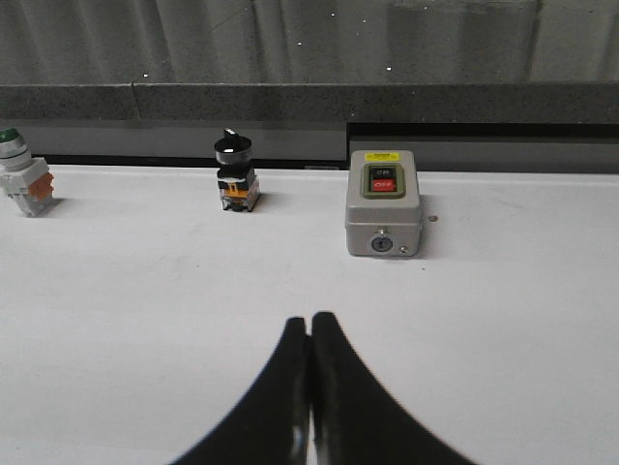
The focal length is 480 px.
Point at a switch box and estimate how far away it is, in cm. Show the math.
Pixel: (383, 203)
Edge pixels: (346, 203), (420, 203)
Size in the image = 420 - 346 = 74 px
True size ≈ 5.6 cm
Distance from the camera = focal length * true size / size in the image = 480 * 5.6 / 74 = 36.3 cm
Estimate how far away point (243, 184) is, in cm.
43.8
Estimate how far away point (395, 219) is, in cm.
36.3
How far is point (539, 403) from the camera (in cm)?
27.1
